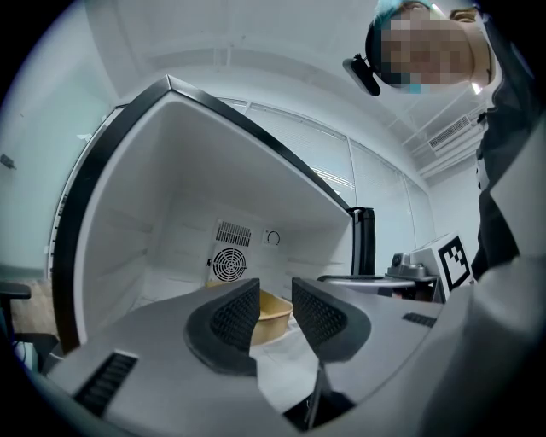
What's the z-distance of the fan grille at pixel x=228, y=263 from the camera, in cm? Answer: Approximately 27.8 centimetres.
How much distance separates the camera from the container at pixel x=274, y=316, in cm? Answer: Approximately 14.5 centimetres.
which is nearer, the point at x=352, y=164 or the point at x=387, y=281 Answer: The point at x=387, y=281.
